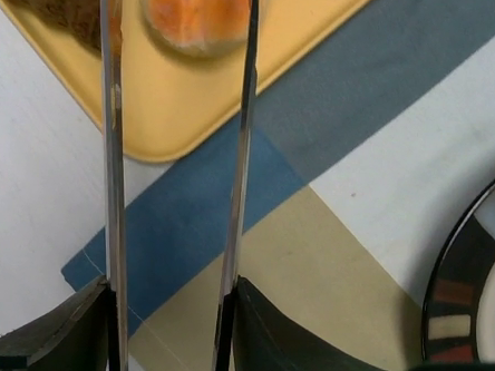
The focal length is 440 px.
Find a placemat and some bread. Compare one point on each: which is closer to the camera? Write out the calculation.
Placemat: at (358, 87), depth ≈ 23.8 cm
Bread: at (196, 9), depth ≈ 21.3 cm
Depths: 21.3 < 23.8
Closer to the camera: bread
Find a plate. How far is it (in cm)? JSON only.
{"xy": [475, 286], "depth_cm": 23.0}
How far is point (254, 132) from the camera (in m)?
0.248
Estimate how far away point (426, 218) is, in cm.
24.2
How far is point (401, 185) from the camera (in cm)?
24.2
